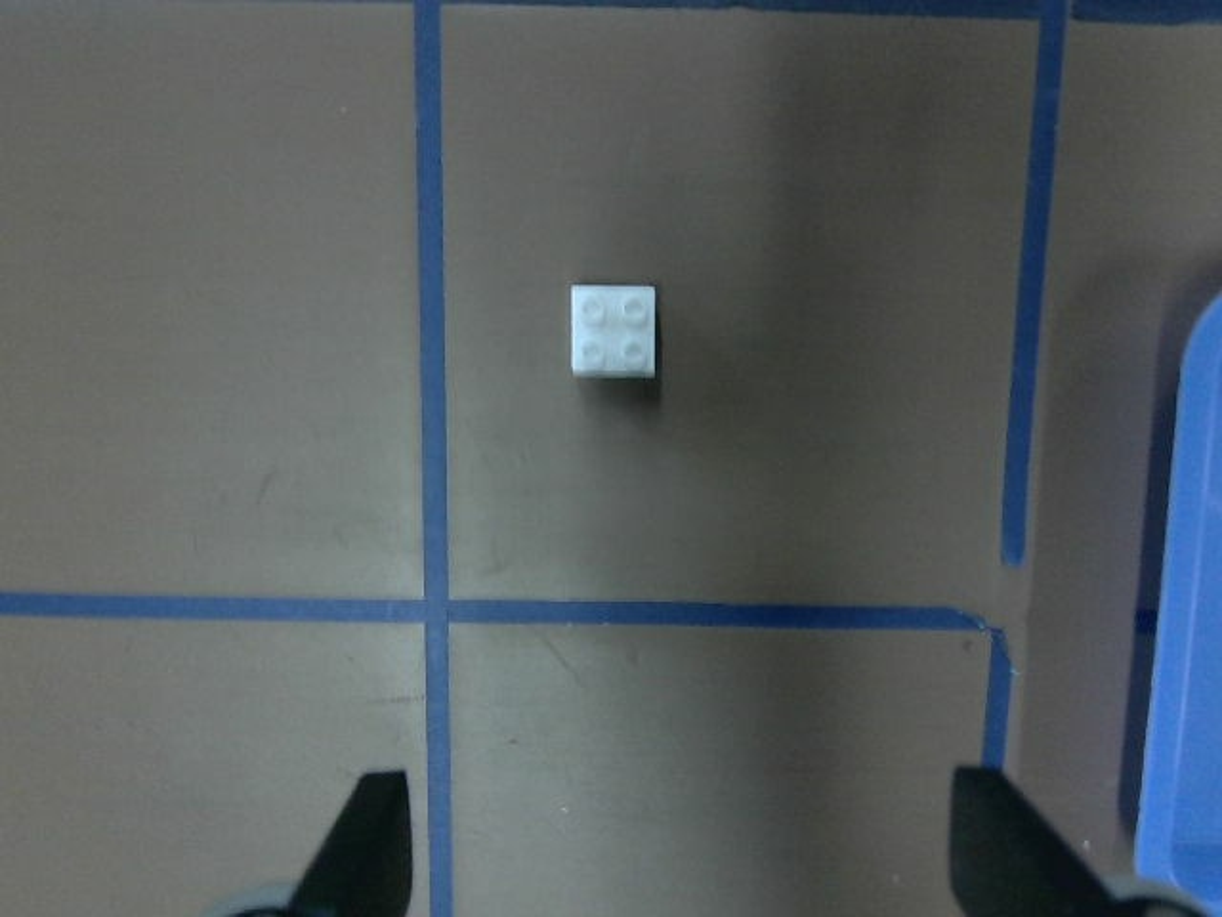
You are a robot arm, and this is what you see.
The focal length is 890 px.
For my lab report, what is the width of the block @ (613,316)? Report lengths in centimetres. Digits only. 3.2
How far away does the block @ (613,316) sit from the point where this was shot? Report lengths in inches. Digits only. 13.4
